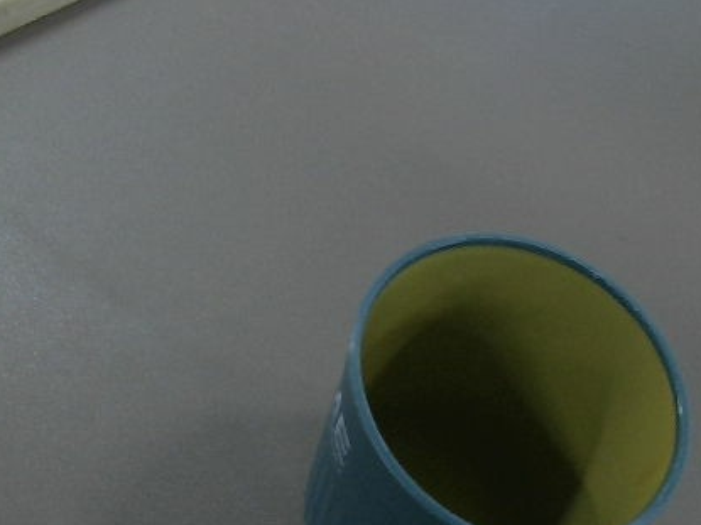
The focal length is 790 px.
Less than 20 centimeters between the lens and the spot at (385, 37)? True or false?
false

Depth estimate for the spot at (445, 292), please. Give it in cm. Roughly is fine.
The depth is 21 centimeters.

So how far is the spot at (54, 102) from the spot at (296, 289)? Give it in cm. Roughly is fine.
I'd say 13 centimeters.

